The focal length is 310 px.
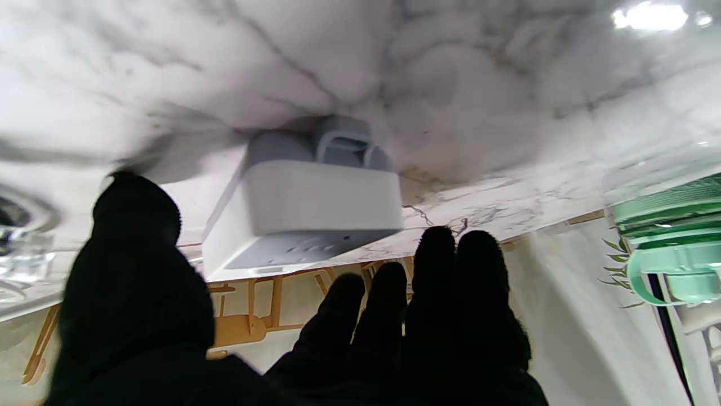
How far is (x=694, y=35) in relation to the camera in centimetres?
6.9

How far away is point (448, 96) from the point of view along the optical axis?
0.263 feet

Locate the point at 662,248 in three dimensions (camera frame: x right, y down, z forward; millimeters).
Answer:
(276, 30, 271)

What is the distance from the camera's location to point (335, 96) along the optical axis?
7.4 centimetres

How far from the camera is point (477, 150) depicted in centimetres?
11.8

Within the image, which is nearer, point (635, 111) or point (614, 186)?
point (635, 111)

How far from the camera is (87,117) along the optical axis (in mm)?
68

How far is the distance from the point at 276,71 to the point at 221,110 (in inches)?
0.73

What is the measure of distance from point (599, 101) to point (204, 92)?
111 millimetres

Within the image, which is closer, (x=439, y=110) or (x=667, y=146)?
(x=439, y=110)

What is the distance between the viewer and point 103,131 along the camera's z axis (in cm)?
7.4

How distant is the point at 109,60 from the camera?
5.4cm

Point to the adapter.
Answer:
(303, 209)

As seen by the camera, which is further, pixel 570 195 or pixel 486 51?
pixel 570 195

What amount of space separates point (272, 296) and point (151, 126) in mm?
623

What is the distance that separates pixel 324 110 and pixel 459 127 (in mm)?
46

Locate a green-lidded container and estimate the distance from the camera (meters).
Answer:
[671, 236], 0.262 meters

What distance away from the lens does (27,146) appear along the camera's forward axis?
74 mm

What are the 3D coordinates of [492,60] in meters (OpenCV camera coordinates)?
(0.031, -0.035, 0.069)
